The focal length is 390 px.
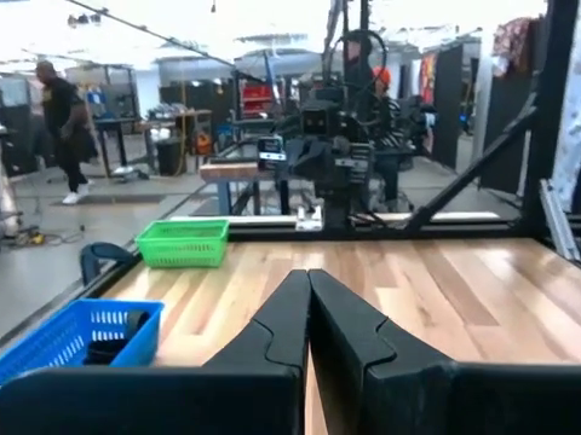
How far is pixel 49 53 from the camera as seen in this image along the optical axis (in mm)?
4514

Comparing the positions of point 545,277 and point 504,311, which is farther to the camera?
point 545,277

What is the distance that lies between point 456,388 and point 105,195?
5.64 meters

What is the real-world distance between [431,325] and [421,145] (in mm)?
1554

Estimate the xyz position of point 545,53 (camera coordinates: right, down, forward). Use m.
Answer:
(0.417, -0.269, 0.656)

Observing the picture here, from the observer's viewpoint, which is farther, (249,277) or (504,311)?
(249,277)

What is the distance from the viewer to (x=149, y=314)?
42.7 cm

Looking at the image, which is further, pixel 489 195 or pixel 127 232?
pixel 489 195

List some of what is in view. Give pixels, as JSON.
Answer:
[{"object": "person", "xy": [68, 115]}]

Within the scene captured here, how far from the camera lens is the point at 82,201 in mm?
4875

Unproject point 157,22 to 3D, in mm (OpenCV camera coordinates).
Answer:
(-1510, -2223, 4391)

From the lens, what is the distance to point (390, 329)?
0.230 feet

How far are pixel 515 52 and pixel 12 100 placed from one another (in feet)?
16.85

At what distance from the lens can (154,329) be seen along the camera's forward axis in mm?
416

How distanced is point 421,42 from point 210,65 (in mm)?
2433

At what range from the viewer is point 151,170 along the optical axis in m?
5.31

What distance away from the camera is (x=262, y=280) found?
24.14 inches

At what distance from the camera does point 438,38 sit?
436.9 cm
